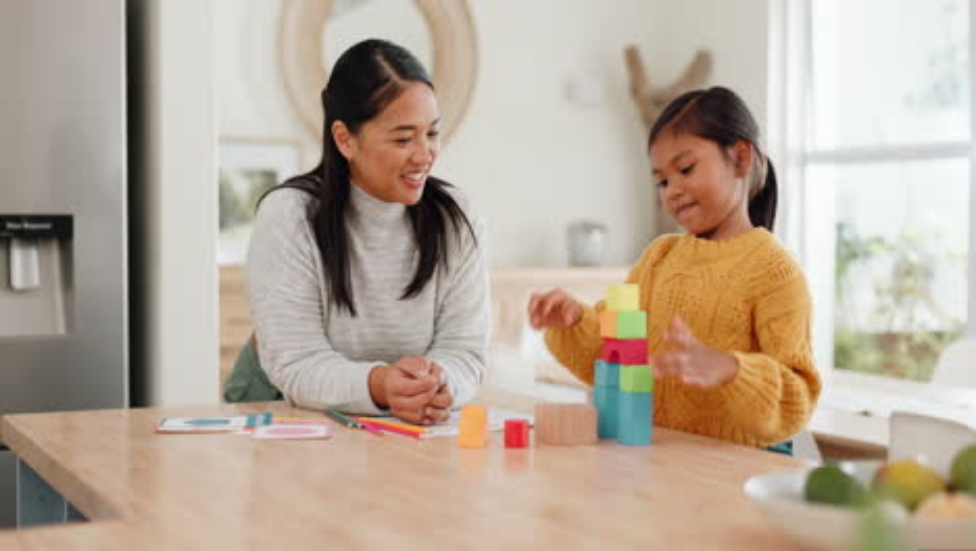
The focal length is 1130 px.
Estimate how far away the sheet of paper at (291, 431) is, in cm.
150.9
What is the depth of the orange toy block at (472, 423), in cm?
143.2
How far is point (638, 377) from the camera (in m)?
1.450
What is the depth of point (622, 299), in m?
1.487
